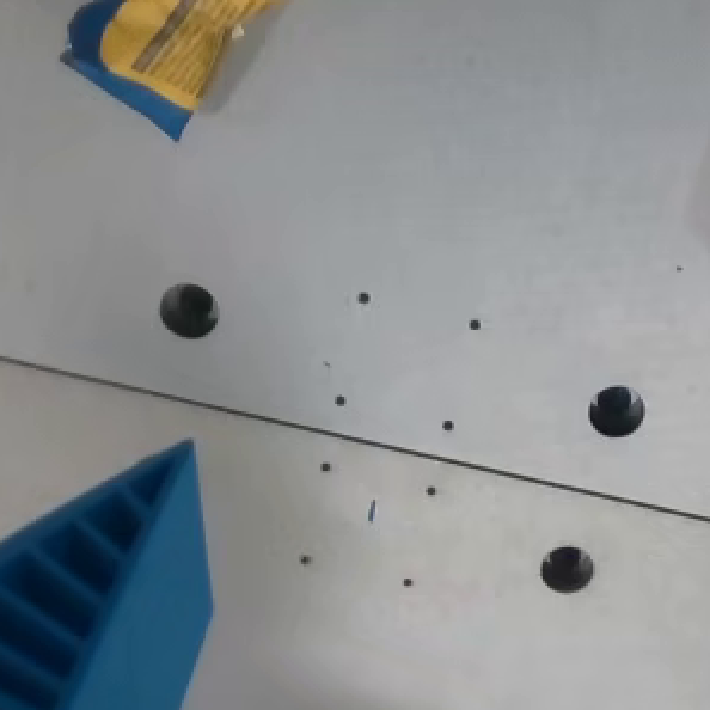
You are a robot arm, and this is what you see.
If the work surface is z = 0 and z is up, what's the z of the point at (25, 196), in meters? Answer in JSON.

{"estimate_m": 0.000}

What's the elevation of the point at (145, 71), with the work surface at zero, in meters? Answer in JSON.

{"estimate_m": 0.031}

